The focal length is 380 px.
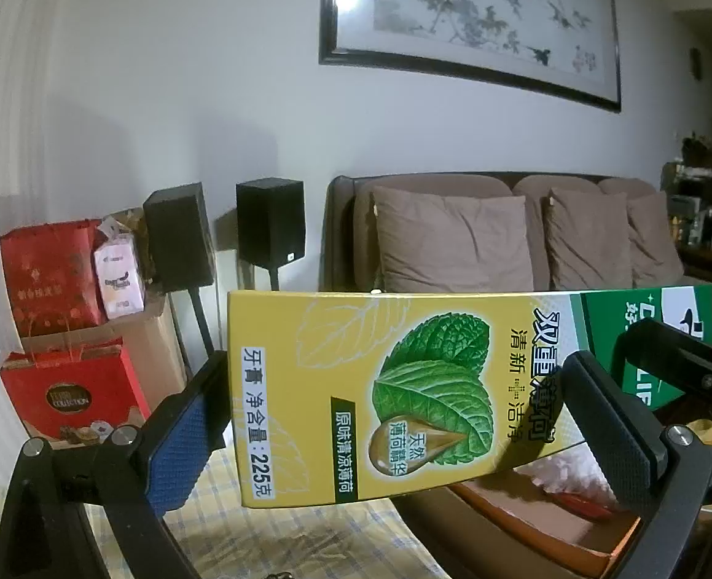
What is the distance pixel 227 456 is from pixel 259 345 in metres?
0.50

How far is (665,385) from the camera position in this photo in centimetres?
11.7

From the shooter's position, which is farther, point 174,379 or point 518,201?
point 518,201

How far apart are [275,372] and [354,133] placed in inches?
46.98

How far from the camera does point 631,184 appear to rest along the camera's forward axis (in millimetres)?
1506

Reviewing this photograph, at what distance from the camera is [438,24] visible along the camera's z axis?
3.626ft

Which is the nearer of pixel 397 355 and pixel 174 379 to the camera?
pixel 397 355

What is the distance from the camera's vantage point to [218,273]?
1.16 metres

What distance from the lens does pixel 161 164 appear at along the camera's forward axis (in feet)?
3.23

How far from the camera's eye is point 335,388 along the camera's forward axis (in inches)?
3.49

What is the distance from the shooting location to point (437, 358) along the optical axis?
0.10m

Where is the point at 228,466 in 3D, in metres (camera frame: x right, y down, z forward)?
(-0.186, 0.254, 0.479)

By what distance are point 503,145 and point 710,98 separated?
9.684 ft

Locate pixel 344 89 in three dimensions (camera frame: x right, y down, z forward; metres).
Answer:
(-0.049, -0.637, 1.097)

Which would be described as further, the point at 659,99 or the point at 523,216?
the point at 659,99

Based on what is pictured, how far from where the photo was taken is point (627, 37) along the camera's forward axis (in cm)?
143.1

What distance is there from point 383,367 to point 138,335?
80.0 centimetres

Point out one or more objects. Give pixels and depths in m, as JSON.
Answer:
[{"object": "brown sofa", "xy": [535, 235], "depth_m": 1.238}, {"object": "long toothpaste box", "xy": [405, 391], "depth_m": 0.092}]
